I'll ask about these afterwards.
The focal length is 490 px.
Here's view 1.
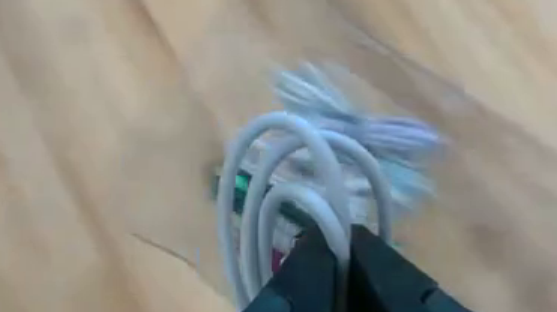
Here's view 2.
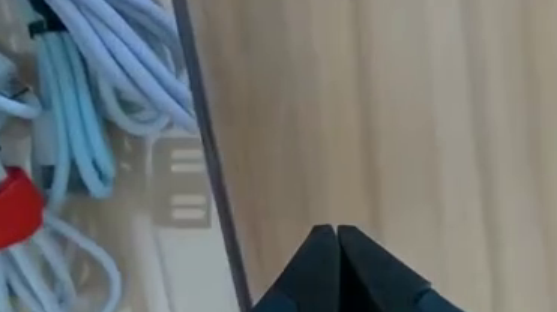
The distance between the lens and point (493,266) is 0.17 m.
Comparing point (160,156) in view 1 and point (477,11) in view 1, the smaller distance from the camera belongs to point (477,11) in view 1.
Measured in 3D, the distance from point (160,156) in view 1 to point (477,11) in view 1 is 0.27 m.
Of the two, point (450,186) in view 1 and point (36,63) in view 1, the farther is point (36,63) in view 1.
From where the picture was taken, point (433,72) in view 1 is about 0.35 m away.
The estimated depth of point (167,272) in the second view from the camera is 0.18 m.
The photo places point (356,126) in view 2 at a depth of 0.17 m.
